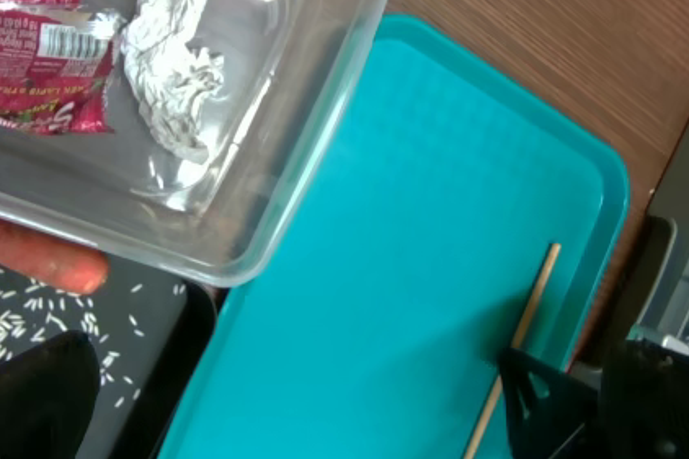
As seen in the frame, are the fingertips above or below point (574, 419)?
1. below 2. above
2
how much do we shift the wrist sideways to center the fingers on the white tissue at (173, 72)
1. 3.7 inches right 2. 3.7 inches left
2
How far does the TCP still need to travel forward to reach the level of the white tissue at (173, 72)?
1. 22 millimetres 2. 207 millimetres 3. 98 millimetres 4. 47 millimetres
2
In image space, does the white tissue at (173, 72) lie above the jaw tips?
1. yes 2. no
1
